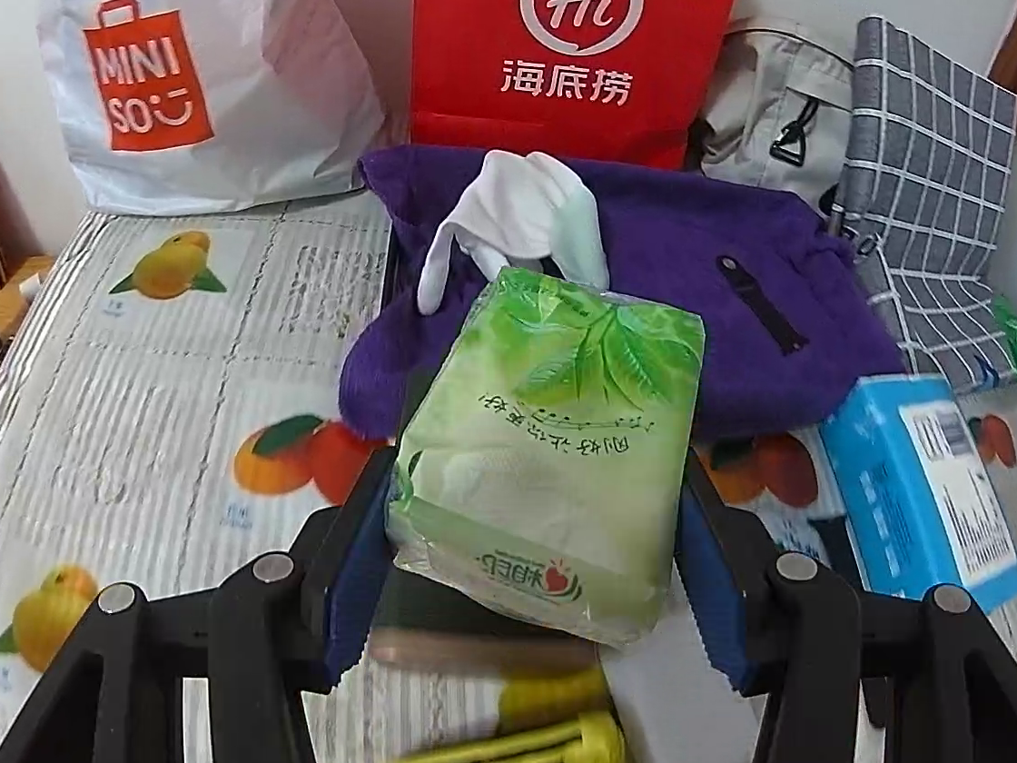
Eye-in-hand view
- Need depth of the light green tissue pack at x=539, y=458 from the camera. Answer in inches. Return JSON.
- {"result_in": 4.0}
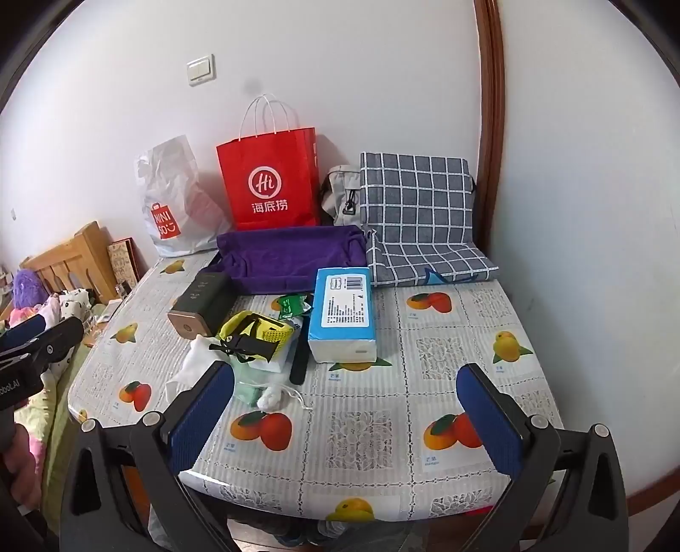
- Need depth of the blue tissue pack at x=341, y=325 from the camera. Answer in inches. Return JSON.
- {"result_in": 13.8}
